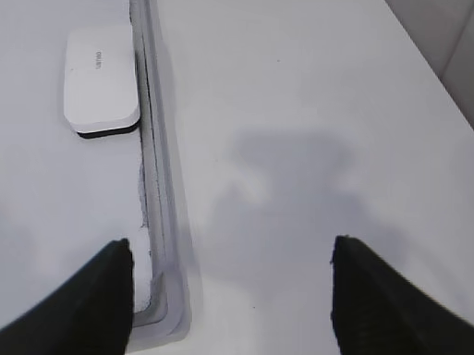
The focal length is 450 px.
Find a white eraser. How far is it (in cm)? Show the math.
Location: (100, 68)
Endpoints: (65, 82), (135, 76)
Apparent span = √((135 − 65)² + (82 − 76)²) = 70 px
True span ≈ 6.0 cm
Distance from the camera = focal length × true span / apparent span = 450 × 6.0 / 70 = 38.6 cm
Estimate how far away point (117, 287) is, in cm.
10.5
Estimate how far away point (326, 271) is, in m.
0.328
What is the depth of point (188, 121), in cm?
41.8
